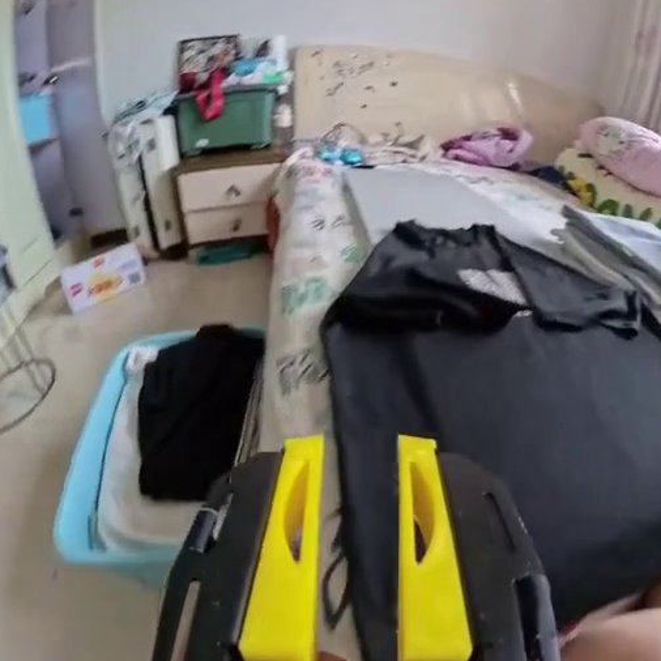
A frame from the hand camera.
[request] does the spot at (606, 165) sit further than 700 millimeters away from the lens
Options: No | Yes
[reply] Yes
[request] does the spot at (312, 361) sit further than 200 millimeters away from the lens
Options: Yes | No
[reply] Yes
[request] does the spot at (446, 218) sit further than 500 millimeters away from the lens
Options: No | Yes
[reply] Yes
